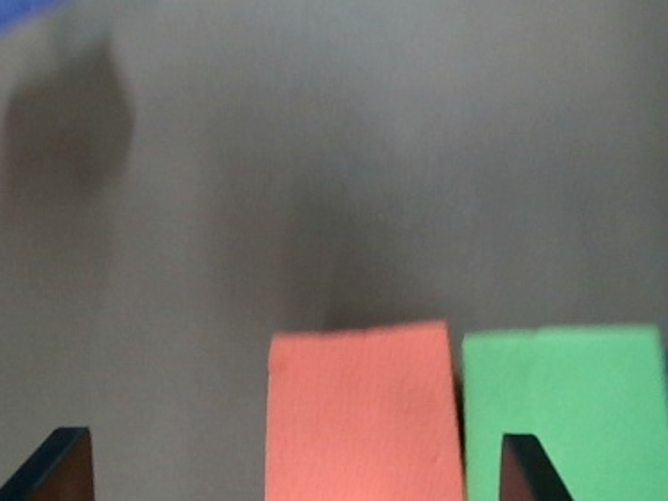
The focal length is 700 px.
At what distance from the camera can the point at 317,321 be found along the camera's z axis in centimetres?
30.1

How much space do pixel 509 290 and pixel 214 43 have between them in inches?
8.42

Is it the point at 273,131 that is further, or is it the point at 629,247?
the point at 273,131

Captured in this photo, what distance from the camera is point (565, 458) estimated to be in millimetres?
205

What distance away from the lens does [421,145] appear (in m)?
0.328

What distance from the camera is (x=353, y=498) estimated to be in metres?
0.209

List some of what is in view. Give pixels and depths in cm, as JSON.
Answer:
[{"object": "orange blocks", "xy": [364, 426], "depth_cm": 21.7}]

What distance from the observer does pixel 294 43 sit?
14.60 inches

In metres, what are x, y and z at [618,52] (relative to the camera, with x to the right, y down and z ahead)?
(0.138, -0.096, 0.329)

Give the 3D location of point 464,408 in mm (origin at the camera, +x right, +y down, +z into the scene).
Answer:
(42, 50, 225)

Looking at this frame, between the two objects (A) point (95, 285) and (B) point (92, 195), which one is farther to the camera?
(B) point (92, 195)

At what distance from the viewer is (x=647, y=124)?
0.309 m

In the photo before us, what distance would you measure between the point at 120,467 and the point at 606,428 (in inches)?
7.51

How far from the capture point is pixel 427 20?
0.360m

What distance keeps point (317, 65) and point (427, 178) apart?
0.301 feet

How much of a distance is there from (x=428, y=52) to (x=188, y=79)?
5.13 inches

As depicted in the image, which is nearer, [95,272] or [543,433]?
[543,433]

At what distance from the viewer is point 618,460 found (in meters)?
0.201
